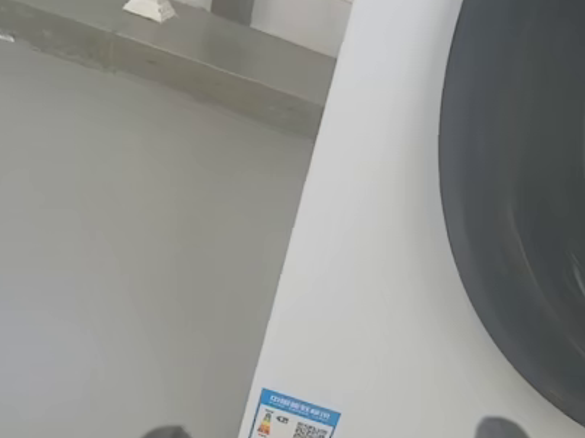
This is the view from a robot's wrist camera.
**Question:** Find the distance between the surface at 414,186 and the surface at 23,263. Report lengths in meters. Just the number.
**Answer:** 0.50

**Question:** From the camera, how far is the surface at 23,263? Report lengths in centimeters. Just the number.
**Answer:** 78

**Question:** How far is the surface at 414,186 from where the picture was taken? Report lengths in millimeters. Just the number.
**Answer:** 428

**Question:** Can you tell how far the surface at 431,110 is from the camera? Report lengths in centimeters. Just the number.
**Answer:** 40

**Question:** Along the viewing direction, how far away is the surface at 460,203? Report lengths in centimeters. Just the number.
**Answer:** 40

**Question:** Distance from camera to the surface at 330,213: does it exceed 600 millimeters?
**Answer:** no

